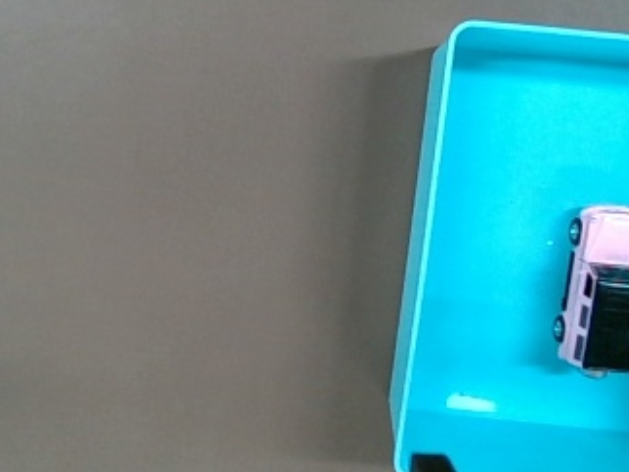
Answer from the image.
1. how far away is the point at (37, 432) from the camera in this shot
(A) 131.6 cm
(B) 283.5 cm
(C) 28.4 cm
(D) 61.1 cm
D
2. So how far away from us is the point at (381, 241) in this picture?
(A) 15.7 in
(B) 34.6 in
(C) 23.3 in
C
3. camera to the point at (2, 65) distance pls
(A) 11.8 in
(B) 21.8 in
B
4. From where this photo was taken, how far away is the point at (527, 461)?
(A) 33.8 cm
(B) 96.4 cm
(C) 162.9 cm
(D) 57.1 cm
D
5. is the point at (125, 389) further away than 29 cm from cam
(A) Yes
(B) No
A
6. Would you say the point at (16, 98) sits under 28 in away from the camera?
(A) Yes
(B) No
A
